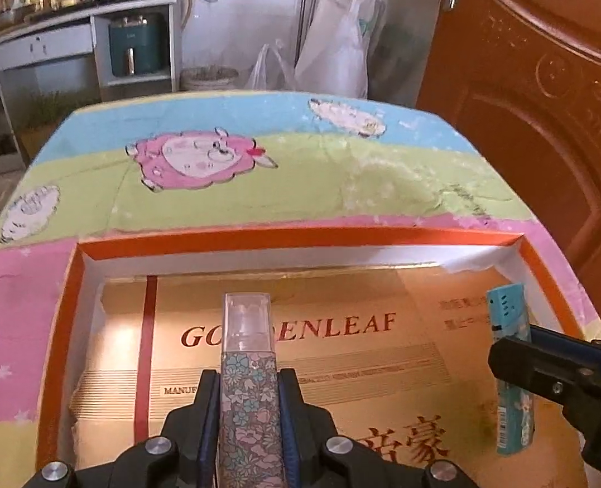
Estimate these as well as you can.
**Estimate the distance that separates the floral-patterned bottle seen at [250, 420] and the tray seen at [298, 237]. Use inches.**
Approx. 4.2 inches

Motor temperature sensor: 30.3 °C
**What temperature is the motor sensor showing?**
The motor temperature sensor reads 30.3 °C.

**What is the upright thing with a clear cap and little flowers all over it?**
A small floral-patterned bottle

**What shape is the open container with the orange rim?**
It looks rectangular, with straight sides.

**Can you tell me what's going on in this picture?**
A black gripper is at a small floral bottle with a clear cap, above a shallow gold box with an orange rim, while another black gripper part and a teal item are at the right. The box rests on a colorful cloth printed with cartoon sheep. Behind it are a brown door, some hanging plastic bags and a counter with a dark green appliance beneath it.

